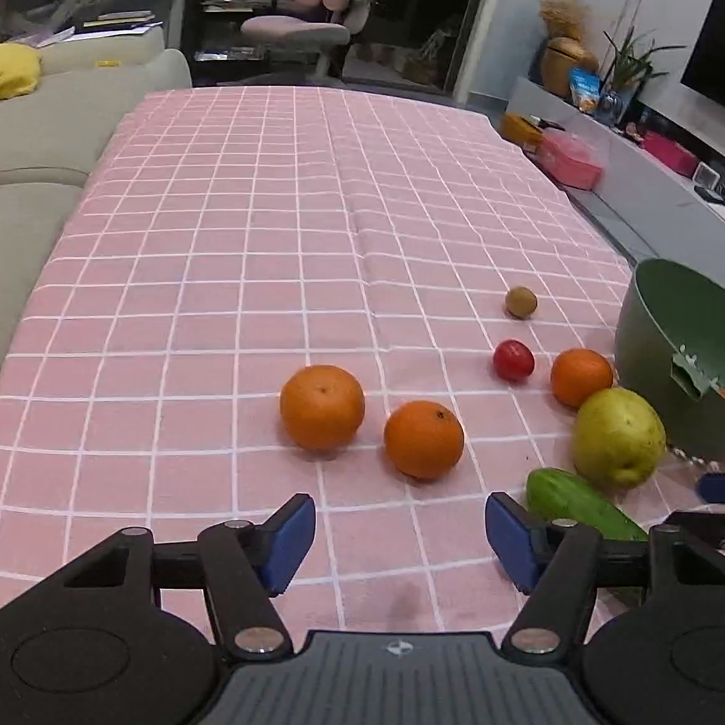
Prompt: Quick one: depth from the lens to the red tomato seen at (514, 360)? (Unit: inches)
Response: 12.8 inches

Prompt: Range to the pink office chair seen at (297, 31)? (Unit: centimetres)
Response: 150.2 centimetres

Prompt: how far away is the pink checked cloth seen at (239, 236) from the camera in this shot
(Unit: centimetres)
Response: 38.5 centimetres

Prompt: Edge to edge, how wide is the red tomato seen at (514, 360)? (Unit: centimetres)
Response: 3.1 centimetres

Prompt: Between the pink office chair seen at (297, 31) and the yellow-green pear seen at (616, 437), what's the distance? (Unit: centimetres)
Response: 204.2 centimetres

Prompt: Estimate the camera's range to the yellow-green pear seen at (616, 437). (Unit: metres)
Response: 0.253 metres

